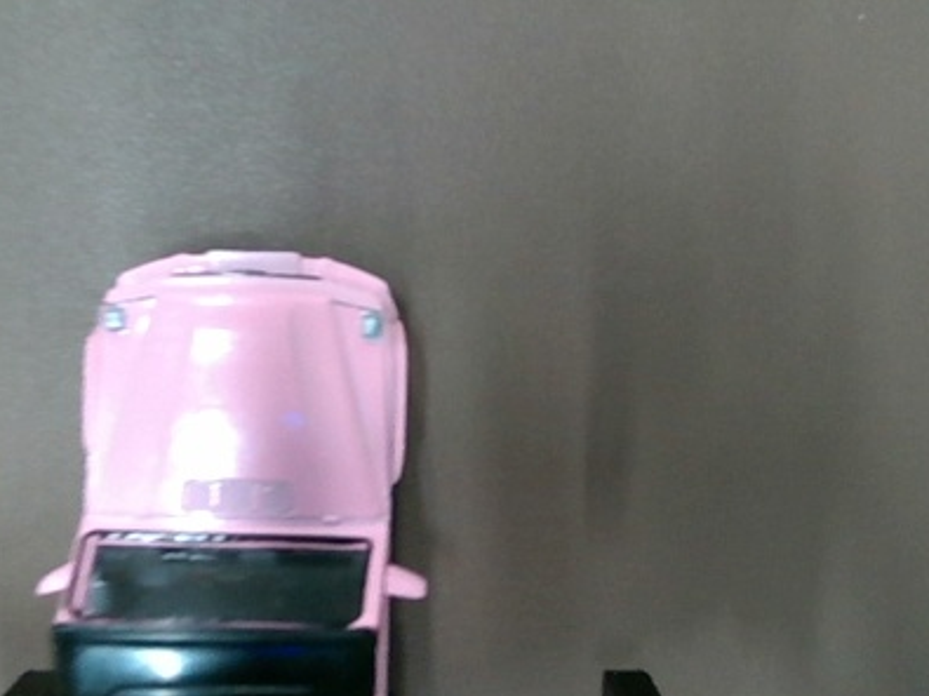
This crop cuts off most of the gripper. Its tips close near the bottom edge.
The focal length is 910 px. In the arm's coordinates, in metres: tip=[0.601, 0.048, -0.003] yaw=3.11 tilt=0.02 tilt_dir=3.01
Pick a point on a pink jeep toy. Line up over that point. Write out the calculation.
Pink jeep toy: at (229, 581)
Going straight down, the gripper lands at: (338, 691)
Error right in the picture ≈ -0.013 m
Error up in the picture ≈ 0.032 m
Picture right, in the arm's axes = (cos(yaw), sin(yaw)) = (cos(3.11), sin(3.11)) = (-1.000, 0.032)
Picture up, in the arm's axes = (-sin(yaw), cos(yaw)) = (-0.032, -1.000)
Move = error right * picture right + error up * picture up = -0.013 * (-1.000, 0.032) + 0.032 * (-0.032, -1.000) = (0.012, -0.032) m
New position = tip + move = (0.601, 0.048) + (0.012, -0.032) = (0.613, 0.016) m
Length of the move = sqrt(0.012^2 + (-0.032)^2) = 0.034 m
Lined up before the move (within 0.02 m)? 0.034 >= 0.02, so no
